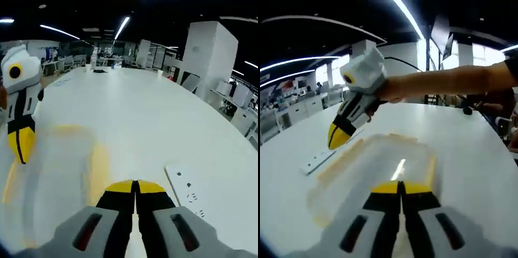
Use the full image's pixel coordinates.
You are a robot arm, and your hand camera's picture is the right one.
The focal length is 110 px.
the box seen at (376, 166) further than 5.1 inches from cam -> Yes.
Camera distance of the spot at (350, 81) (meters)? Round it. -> Maybe 0.18 meters.
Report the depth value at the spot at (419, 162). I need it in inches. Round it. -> The spot at (419, 162) sits about 10 inches away.
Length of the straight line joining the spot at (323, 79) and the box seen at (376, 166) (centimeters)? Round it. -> Looks like 755 centimeters.
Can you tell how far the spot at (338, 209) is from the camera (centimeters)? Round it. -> Roughly 16 centimeters from the viewpoint.
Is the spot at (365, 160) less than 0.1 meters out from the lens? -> No.
